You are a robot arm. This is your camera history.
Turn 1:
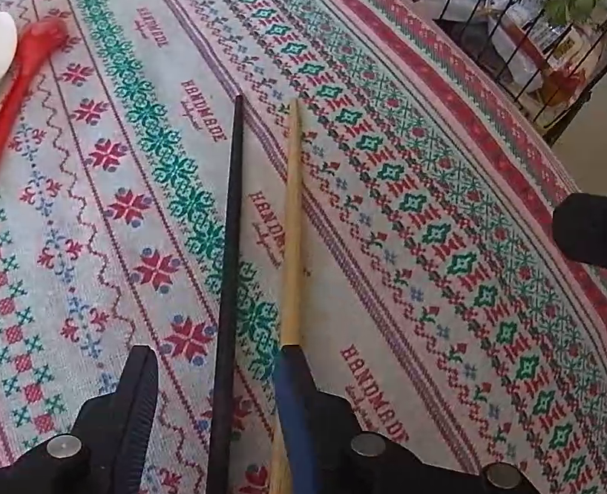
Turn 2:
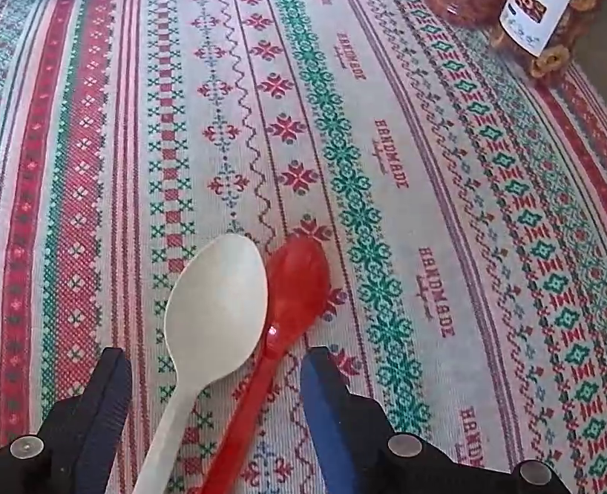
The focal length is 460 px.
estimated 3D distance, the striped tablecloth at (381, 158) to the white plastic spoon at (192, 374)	13.4 centimetres
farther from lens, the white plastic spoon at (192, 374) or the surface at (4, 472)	The white plastic spoon at (192, 374)
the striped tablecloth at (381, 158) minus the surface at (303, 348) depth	4.7 centimetres
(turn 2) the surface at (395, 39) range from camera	26.4 centimetres
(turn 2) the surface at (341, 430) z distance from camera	8.7 centimetres
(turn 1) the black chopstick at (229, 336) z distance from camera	15.4 centimetres
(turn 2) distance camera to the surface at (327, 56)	24.9 centimetres
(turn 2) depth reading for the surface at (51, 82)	21.5 centimetres
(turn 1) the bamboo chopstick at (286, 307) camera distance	16.3 centimetres
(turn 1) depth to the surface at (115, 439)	7.6 centimetres
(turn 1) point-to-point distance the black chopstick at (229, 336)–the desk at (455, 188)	13.3 centimetres
